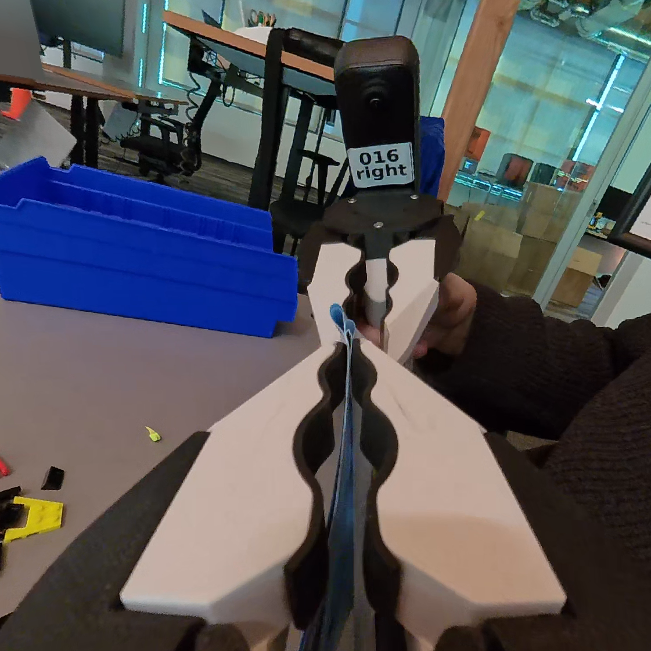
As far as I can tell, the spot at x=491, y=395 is 40.4 cm from the camera.
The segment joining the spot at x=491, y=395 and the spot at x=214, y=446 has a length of 36.0 cm.
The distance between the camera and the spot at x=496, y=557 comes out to 6.5 cm.
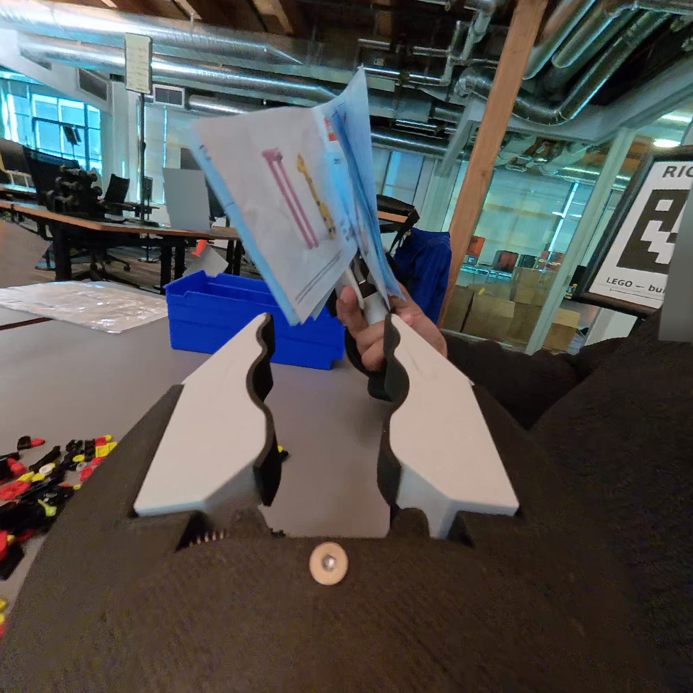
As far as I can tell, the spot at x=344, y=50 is 393.7 cm from the camera.
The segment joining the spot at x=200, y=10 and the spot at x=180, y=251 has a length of 346.6 cm.
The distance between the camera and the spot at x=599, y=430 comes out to 22.3 cm.
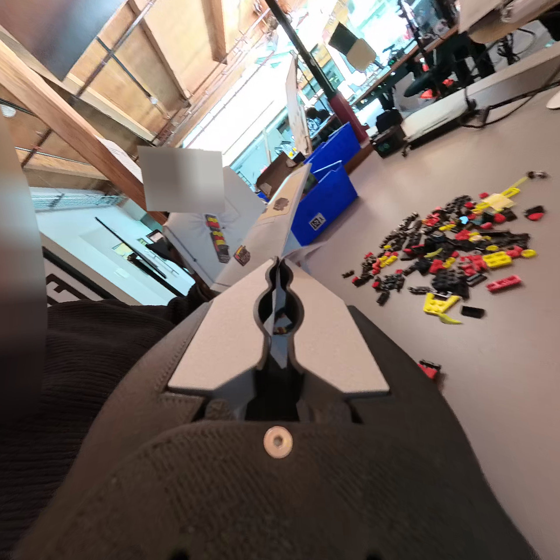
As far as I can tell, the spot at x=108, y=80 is 355.3 cm from the camera.
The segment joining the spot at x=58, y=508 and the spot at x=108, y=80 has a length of 530.9 cm.
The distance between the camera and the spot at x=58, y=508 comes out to 4.4 cm.
